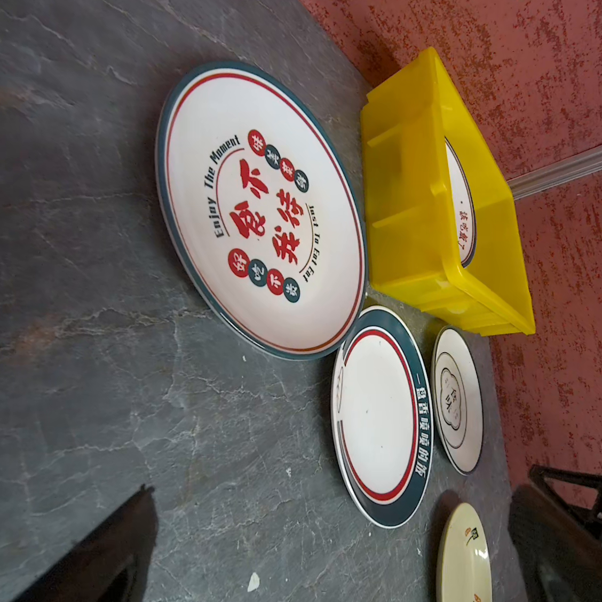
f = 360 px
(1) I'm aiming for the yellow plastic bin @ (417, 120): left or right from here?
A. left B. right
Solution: B. right
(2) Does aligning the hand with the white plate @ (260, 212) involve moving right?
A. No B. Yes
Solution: A. No
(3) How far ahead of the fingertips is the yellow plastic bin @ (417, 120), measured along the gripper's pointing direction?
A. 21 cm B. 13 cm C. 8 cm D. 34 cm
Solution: D. 34 cm
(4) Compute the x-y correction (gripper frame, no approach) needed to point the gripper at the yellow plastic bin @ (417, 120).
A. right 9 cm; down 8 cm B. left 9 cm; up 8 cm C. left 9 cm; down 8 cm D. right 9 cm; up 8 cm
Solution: D. right 9 cm; up 8 cm
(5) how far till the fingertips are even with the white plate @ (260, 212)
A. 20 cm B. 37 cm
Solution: A. 20 cm
